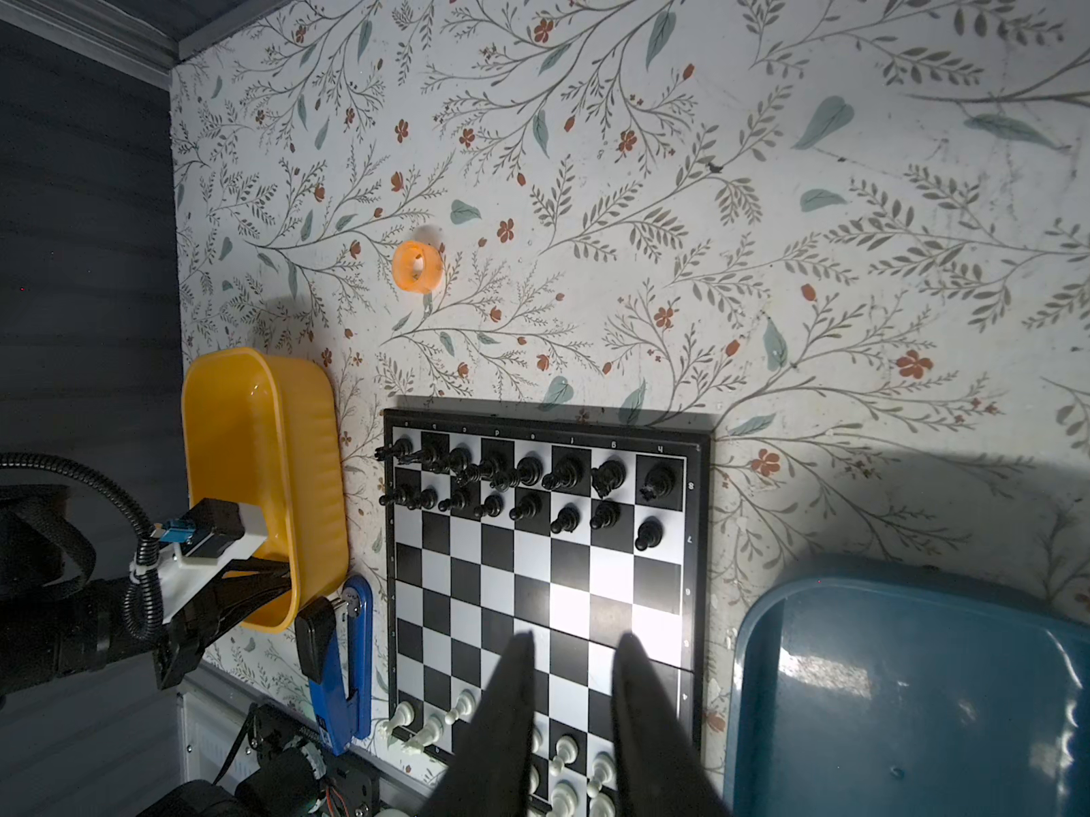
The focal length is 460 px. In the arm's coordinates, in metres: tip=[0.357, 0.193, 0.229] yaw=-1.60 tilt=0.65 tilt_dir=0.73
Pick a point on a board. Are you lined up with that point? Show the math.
Board: pixel (491, 577)
Going straight down, the gripper lands at: (732, 479)
Offset right in the picture ~ -0.179 m
Offset up in the picture ~ -0.083 m
Picture right, in the arm's axes = (cos(yaw), sin(yaw)) = (cos(-1.60), sin(-1.60)) = (-0.029, -1.000)
Picture up, in the arm's axes = (-sin(yaw), cos(yaw)) = (1.000, -0.029)
Move = offset right * picture right + offset up * picture up = -0.179 * (-0.029, -1.000) + (-0.083) * (1.000, -0.029) = (-0.078, 0.181) m
Goal = tip + move = (0.357, 0.193) + (-0.078, 0.181) = (0.279, 0.374) m
Distance to move = sqrt((-0.078)**2 + 0.181**2) = 0.197 m
Lined up (within 0.02 m)? 0.197 >= 0.02, so no
